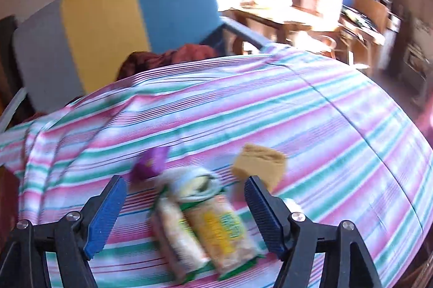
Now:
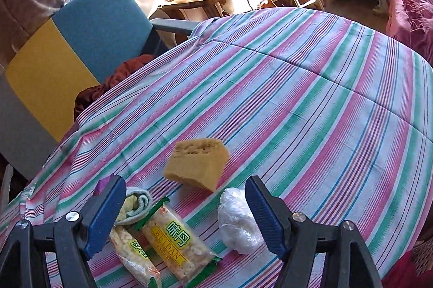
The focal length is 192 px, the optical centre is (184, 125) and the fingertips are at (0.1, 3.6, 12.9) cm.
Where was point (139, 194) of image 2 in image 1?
[211, 177]
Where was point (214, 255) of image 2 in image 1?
[259, 252]
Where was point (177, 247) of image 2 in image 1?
[228, 237]
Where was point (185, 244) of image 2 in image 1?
[237, 236]
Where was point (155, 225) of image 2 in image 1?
[209, 211]
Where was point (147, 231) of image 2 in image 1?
[197, 215]
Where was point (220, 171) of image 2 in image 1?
[276, 182]
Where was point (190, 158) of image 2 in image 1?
[259, 161]
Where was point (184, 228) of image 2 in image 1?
[239, 220]
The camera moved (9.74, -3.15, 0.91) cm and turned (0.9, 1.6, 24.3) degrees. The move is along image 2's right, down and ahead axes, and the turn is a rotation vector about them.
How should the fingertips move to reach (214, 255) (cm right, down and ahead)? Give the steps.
In image 1: (259, 252)
Lens distortion: too large to triangulate
Depth by eye ≈ 15.4 cm
Right of the camera ≈ 2.8 cm
Down from the camera ≈ 12.7 cm
Offset = (right, down, depth) - fingertips = (2.8, 12.7, 15.4) - (0.1, 3.6, 12.9) = (2.7, 9.1, 2.5) cm
If I closed now, would that point be between the fingertips? no
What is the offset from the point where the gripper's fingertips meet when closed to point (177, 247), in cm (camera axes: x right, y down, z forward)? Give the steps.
In image 1: (228, 237)
Lens distortion: too large to triangulate
Depth by eye ≈ 17.2 cm
Right of the camera ≈ -0.8 cm
Down from the camera ≈ 12.8 cm
Offset = (right, down, depth) - fingertips = (-0.8, 12.8, 17.2) - (0.1, 3.6, 12.9) = (-0.9, 9.2, 4.3) cm
If I closed now, would that point be between the fingertips? no
